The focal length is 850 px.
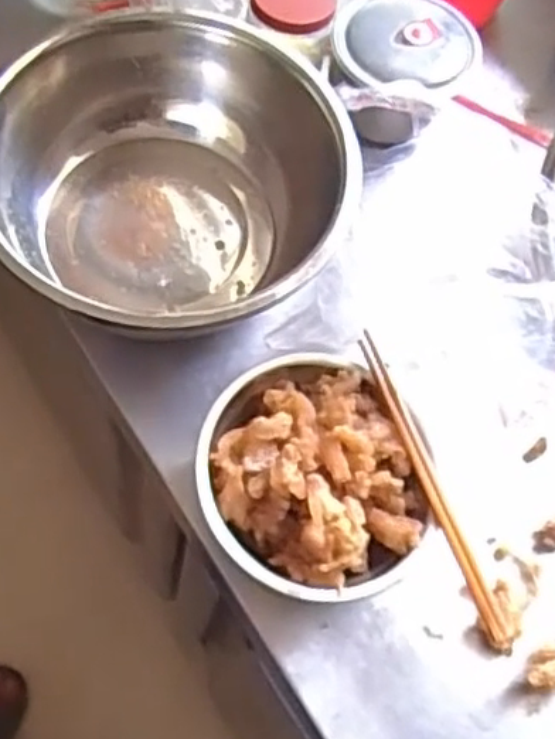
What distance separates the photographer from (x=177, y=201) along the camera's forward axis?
0.845 m

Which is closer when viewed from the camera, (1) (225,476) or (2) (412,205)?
(1) (225,476)

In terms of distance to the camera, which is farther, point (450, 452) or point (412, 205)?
point (412, 205)

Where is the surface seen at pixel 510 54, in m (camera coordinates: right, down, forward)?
(0.318, -0.431, 1.154)

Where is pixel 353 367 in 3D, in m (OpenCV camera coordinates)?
(0.061, -0.003, 0.714)

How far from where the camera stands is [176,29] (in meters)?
0.775

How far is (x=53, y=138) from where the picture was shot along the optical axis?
74.3cm

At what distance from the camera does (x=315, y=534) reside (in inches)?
25.11

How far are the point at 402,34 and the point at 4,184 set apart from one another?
414mm

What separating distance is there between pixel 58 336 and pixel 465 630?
0.933m

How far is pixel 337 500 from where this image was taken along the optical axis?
2.118ft

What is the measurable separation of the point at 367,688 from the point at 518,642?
12.4 centimetres

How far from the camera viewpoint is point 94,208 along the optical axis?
2.659ft

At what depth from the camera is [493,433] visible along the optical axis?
792 mm

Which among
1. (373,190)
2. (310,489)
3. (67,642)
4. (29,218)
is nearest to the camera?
(310,489)

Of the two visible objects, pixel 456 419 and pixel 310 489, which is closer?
pixel 310 489

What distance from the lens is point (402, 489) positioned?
68.1 cm

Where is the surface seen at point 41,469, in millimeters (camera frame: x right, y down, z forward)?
(-419, 176, 1509)

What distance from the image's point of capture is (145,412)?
0.762m

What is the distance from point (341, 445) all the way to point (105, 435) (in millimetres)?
871

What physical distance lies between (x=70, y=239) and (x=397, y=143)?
0.335 meters

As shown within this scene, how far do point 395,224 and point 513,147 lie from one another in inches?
6.35

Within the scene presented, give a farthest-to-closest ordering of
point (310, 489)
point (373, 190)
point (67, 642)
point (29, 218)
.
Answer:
point (67, 642) → point (373, 190) → point (29, 218) → point (310, 489)
